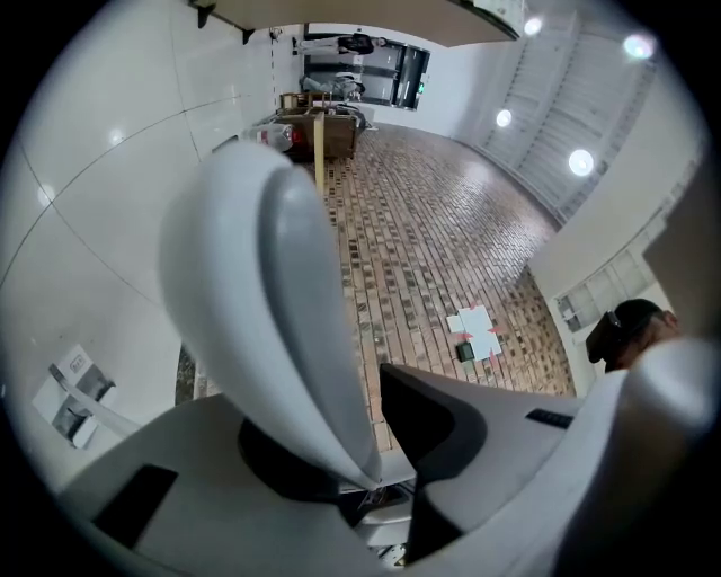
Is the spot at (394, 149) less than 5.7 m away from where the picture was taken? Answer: Yes
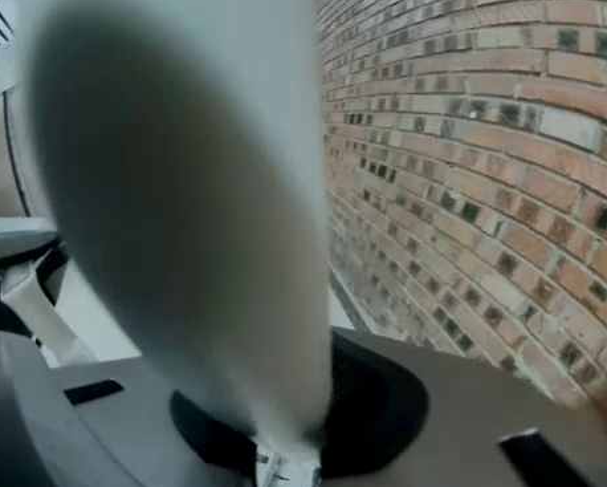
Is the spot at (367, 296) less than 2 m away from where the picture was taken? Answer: Yes
